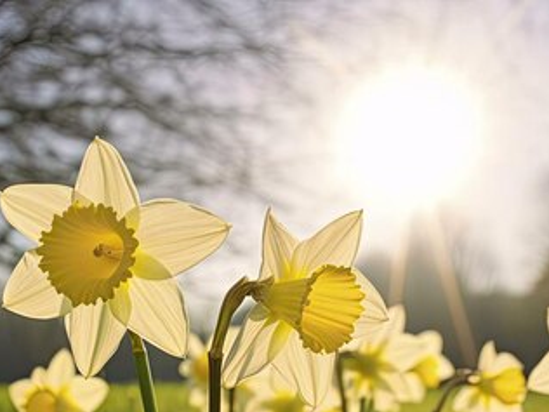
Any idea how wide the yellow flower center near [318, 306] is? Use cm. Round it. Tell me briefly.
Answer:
Looks like 3 cm.
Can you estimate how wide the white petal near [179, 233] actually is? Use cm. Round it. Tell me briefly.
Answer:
That'd be about 3 cm.
